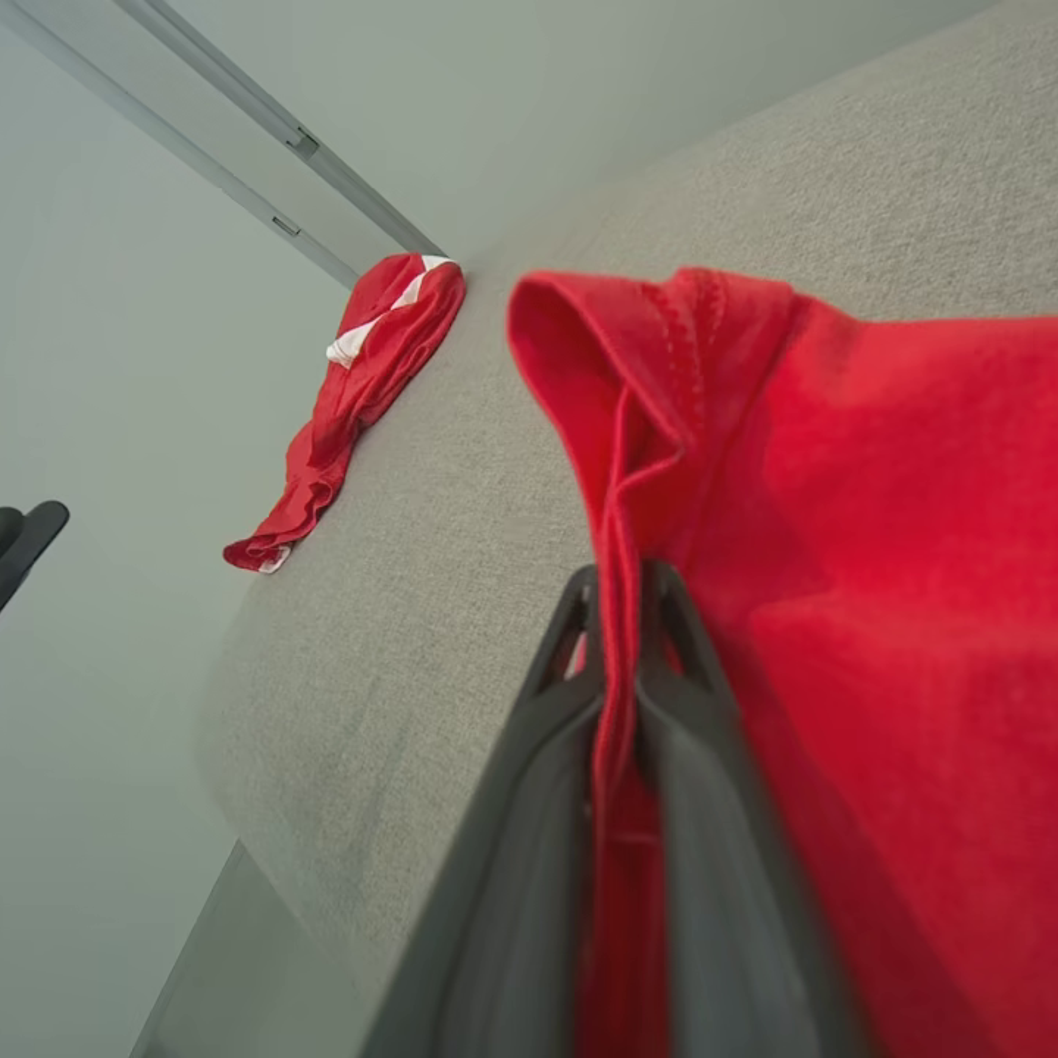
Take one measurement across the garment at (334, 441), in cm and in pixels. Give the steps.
Real size ≈ 25.7 cm
Edges: (272, 570), (426, 256)
Apparent size = sqrt((426 - 272)^2 + (570 - 256)^2) = 350 px
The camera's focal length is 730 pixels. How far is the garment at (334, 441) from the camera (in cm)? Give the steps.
Distance = focal length * real size / apparent size = 730 * 25.7 / 350 = 53.6 cm
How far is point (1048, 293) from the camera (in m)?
0.190
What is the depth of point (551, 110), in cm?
70.9
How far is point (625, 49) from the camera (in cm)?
62.5
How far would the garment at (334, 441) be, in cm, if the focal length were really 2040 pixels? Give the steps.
Distance = focal length * real size / apparent size = 2040 * 25.7 / 350 = 149.8 cm
